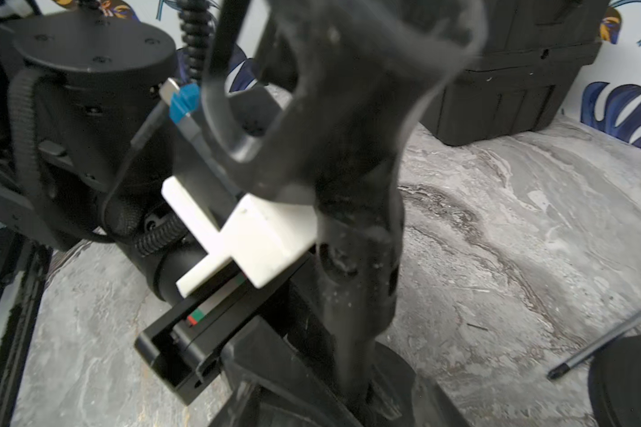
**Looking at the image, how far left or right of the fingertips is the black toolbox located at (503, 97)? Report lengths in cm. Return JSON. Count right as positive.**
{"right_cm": 21.0}

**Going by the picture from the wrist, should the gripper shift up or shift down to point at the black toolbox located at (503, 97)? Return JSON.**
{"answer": "up"}

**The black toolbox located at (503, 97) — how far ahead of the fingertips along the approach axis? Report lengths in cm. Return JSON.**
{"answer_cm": 35.9}

